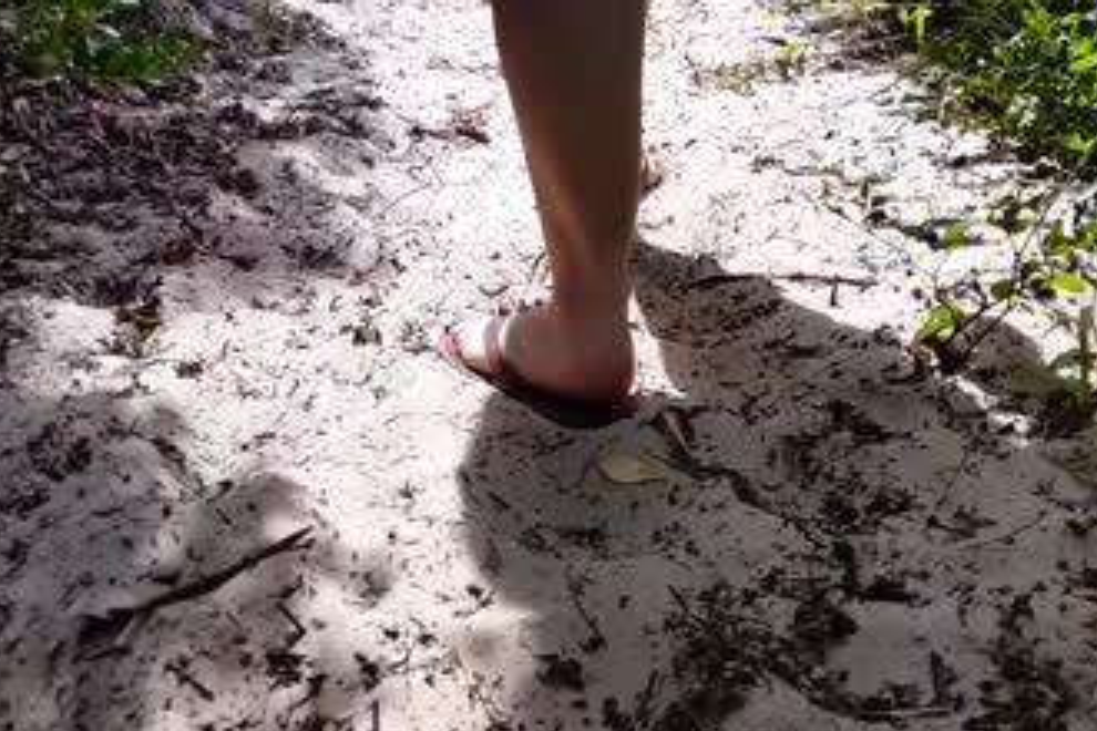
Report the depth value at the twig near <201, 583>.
149 cm, roughly.
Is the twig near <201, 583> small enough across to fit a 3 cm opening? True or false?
true
